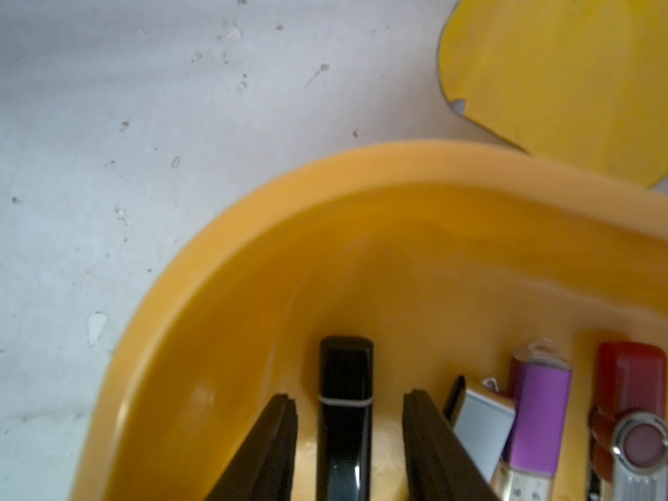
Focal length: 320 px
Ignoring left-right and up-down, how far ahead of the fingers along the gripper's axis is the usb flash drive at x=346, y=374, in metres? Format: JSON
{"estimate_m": 0.007}

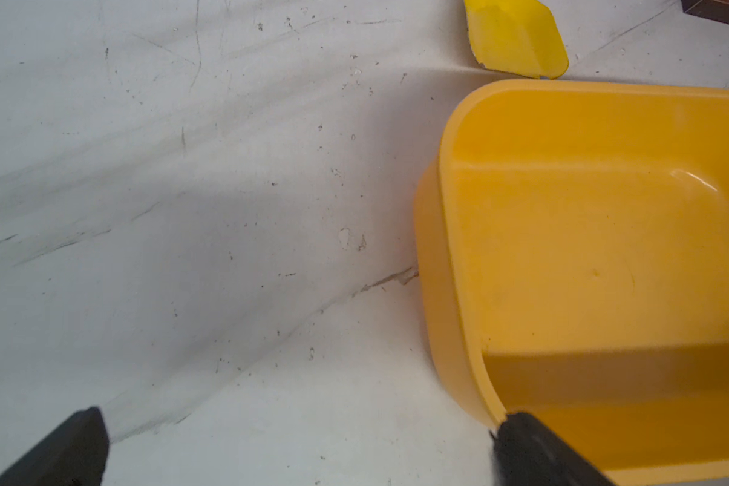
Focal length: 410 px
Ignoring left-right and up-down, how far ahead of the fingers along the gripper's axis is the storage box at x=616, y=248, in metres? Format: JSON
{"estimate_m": 0.152}

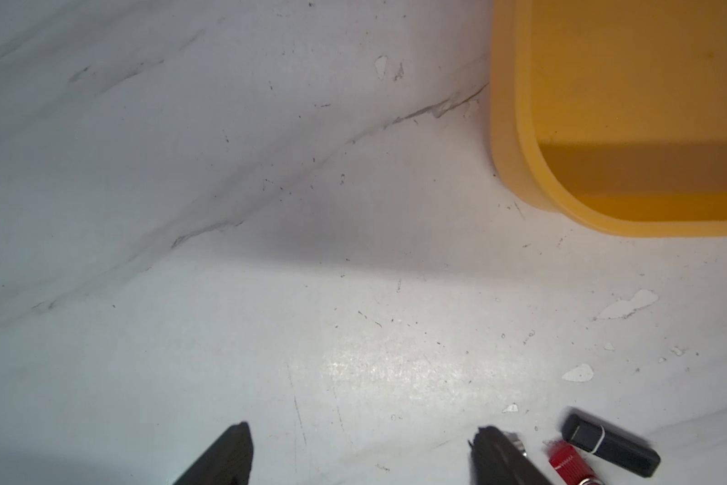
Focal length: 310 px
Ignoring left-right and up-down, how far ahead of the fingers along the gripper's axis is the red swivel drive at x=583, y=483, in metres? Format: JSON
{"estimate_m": 0.050}

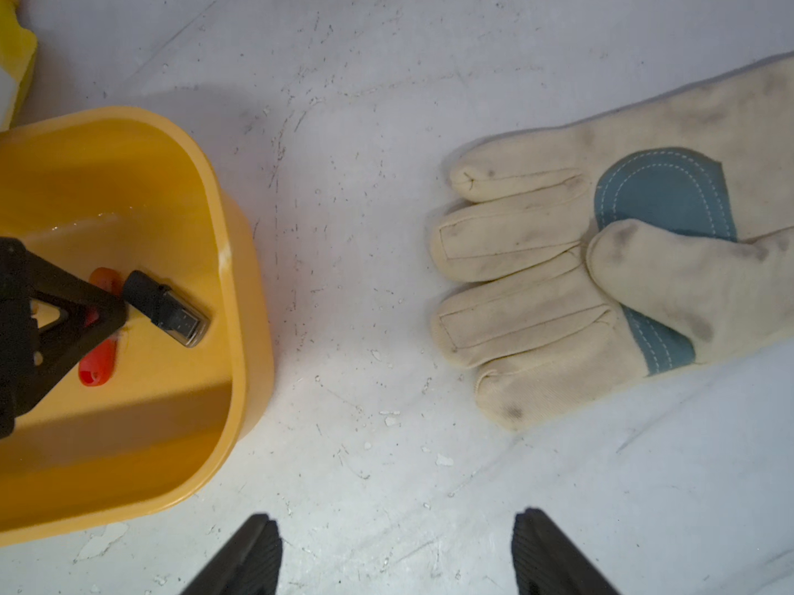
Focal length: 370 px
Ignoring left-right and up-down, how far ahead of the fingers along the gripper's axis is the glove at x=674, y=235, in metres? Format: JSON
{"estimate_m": 0.127}

